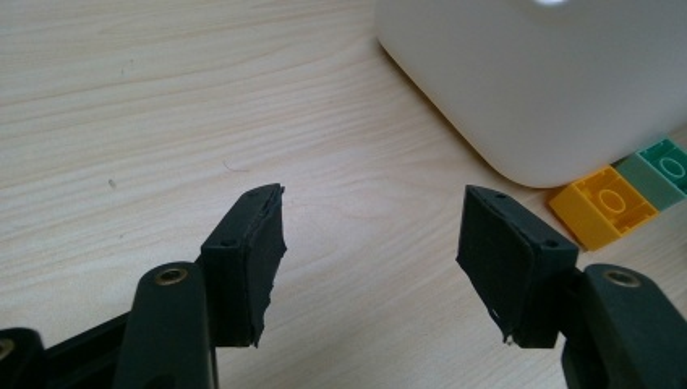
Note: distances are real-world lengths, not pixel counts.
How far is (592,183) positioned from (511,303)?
134 mm

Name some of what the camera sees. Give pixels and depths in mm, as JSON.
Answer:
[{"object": "pale green brick", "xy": [660, 169], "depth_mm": 189}, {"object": "bench", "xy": [162, 98], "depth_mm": 195}, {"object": "orange brick", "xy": [605, 201], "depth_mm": 174}]

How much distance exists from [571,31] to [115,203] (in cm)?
19.9

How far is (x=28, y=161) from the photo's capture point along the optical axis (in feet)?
0.534

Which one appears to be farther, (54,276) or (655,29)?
(54,276)

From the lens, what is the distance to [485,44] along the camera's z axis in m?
0.160

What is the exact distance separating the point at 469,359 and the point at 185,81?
0.204 metres

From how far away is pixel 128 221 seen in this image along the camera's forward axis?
15.4 cm

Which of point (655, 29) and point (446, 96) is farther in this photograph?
point (446, 96)

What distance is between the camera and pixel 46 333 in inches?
4.99

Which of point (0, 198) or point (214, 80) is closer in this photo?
point (0, 198)

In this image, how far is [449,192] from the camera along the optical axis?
187 mm

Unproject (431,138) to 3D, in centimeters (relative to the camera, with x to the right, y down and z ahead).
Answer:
(5.2, -3.3, 20.6)

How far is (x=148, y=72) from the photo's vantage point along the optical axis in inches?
8.05

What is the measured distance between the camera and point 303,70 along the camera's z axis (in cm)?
22.3

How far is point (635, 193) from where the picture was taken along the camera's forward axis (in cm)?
17.3

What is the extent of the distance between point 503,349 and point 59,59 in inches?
10.85

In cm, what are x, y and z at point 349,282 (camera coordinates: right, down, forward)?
(0.2, 3.8, 15.3)
